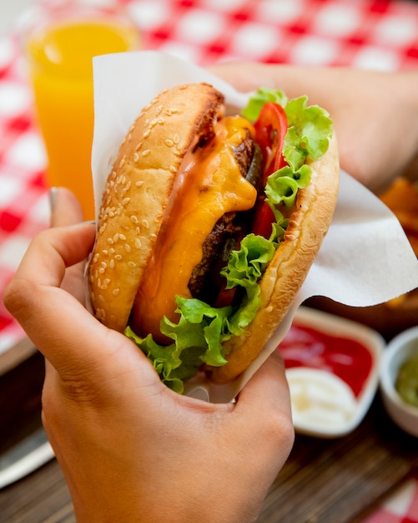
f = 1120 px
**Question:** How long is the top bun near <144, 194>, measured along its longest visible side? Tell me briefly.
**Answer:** around 9.6 centimeters

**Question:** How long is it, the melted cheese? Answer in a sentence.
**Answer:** It's 9.1 centimeters long.

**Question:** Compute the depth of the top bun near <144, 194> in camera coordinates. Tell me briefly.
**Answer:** About 42.7 centimeters.

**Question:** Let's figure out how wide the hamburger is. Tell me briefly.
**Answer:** About 11.5 centimeters, judging by the image.

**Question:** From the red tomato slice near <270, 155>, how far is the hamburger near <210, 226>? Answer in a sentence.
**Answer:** It comes to 5.6 centimeters.

